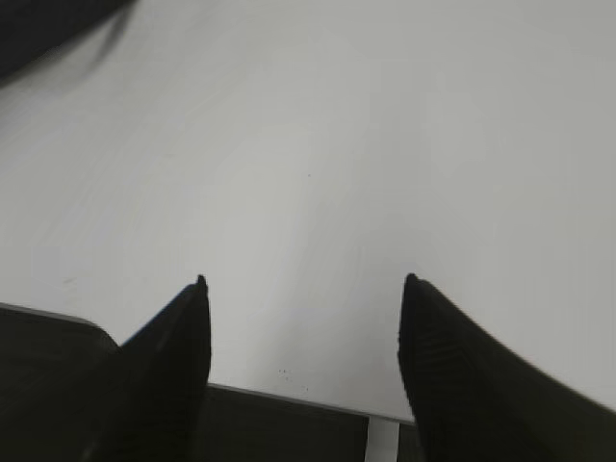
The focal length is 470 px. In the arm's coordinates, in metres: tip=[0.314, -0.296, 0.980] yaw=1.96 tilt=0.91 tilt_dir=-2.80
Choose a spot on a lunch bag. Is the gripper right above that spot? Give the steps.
Lunch bag: at (48, 23)
Spot straight below the gripper: (281, 405)
Offset right in the image ~ -0.206 m
Offset up in the image ~ 0.310 m
Image right, in the arm's axes = (cos(yaw), sin(yaw)) = (cos(1.96), sin(1.96)) = (-0.379, 0.925)
Image up, in the arm's axes = (-sin(yaw), cos(yaw)) = (-0.925, -0.379)
Move = offset right * image right + offset up * image up = -0.206 * (-0.379, 0.925) + 0.310 * (-0.925, -0.379) = (-0.209, -0.308) m
New position = tip + move = (0.314, -0.296) + (-0.209, -0.308) = (0.105, -0.604) m
Distance to move = sqrt((-0.209)**2 + (-0.308)**2) = 0.372 m
Lined up (within 0.02 m)? 0.372 >= 0.02, so no
